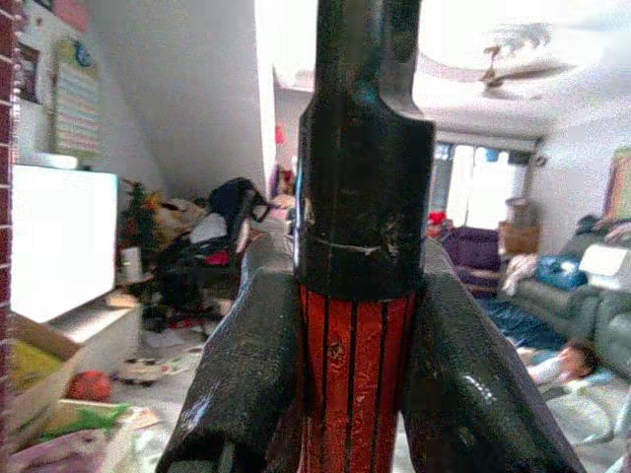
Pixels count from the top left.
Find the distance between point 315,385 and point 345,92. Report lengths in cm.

roughly 5.0 cm

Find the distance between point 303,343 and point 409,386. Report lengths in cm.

roughly 1.9 cm

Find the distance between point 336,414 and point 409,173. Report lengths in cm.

roughly 4.4 cm

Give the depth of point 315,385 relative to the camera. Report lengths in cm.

roughly 7.2 cm

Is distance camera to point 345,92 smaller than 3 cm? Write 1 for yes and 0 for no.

0

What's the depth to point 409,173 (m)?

roughly 0.061 m

